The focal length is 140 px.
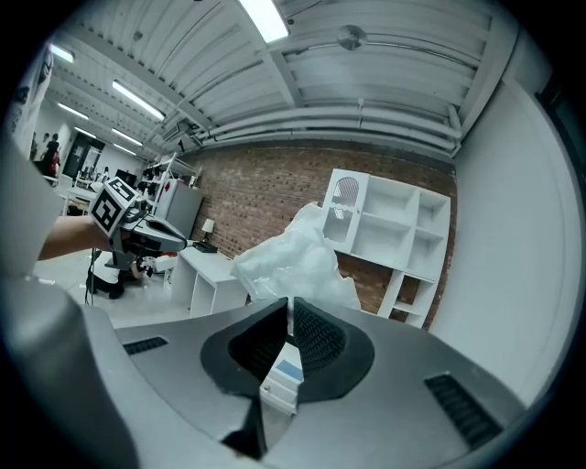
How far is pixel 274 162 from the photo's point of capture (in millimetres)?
1734

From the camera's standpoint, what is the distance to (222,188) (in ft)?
6.742

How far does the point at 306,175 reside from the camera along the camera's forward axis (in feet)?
5.001

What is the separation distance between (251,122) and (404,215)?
2020 millimetres

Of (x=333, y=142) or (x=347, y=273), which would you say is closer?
(x=347, y=273)

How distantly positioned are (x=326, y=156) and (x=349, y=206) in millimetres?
848

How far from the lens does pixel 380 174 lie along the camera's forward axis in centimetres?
121.8

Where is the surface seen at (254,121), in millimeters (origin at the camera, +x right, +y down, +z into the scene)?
(-474, -1419, 1448)

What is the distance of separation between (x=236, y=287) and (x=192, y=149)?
136.58 inches

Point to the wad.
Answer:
(294,261)

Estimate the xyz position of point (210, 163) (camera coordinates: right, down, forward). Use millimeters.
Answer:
(-1622, -1391, 2366)

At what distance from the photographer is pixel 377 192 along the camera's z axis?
1.135m

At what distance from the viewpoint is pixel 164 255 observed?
1.377 m

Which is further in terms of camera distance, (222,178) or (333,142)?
(222,178)

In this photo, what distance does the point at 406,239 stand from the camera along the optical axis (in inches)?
33.85

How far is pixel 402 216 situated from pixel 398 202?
0.131m

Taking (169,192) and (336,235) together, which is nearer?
(336,235)

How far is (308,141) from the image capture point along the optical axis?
1.598 metres
